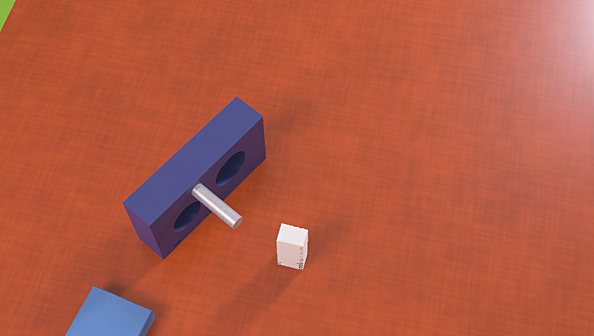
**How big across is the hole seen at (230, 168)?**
4.3 cm

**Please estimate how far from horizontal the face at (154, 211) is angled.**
0°

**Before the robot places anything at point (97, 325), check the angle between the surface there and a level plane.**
0°

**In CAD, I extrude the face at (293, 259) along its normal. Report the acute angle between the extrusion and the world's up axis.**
90°

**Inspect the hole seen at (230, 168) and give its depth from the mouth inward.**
1.6 cm

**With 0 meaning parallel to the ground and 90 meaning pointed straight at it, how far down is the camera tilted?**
62°

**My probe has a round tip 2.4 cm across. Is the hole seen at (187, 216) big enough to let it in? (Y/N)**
Y

